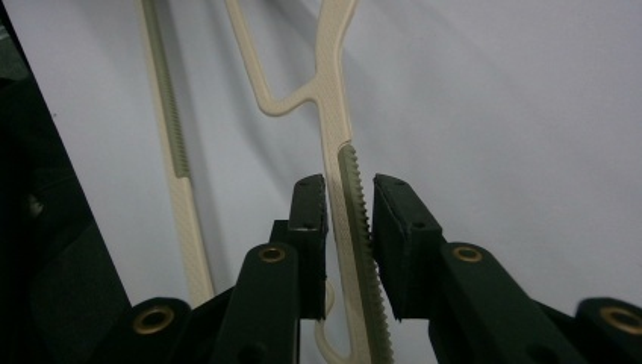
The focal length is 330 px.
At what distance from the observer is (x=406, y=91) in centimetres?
17.8

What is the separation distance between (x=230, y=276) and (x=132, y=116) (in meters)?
0.105

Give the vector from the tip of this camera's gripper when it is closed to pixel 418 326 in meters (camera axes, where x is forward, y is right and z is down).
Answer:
(0.007, 0.027, 0.046)

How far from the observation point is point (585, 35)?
193mm

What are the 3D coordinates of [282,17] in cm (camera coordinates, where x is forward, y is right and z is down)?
(19.8, -2.3, -9.9)

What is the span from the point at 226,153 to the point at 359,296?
0.348 feet

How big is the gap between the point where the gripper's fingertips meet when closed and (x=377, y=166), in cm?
5.4

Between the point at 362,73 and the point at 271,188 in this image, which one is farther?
the point at 362,73

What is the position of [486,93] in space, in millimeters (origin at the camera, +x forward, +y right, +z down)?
(178, 90, -48)

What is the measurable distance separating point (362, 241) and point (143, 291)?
0.339 ft

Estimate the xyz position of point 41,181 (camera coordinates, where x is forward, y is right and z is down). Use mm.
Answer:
(242, -207, 0)

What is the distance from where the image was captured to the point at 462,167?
0.161 m

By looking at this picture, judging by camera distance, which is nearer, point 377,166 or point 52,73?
point 377,166

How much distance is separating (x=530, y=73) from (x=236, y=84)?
0.163m

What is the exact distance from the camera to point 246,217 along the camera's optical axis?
0.494ft

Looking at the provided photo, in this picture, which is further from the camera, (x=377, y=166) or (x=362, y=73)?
(x=362, y=73)

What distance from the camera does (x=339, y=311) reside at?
0.404 feet

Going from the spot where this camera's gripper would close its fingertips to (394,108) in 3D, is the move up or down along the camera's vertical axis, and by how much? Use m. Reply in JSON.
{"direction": "up", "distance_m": 0.045}

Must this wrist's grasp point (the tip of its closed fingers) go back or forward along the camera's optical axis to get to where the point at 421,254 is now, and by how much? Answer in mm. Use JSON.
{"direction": "back", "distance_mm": 41}

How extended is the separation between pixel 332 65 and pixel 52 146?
262 millimetres

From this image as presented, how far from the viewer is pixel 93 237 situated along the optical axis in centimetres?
22.1

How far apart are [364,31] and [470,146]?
0.298 ft

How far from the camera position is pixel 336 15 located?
108mm

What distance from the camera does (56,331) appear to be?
0.198m

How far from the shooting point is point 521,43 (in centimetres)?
19.1
